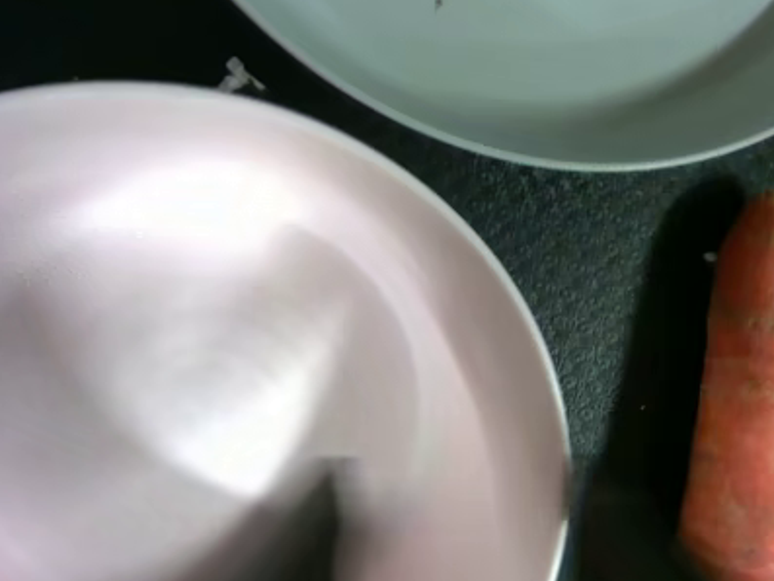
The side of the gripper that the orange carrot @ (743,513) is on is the right.
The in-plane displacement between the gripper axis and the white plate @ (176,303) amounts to 0.053 m left and 0.015 m up.
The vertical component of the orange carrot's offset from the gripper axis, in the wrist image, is 0.036 m down.
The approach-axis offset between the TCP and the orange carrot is 0.028 m.
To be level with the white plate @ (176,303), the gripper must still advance 0.029 m.
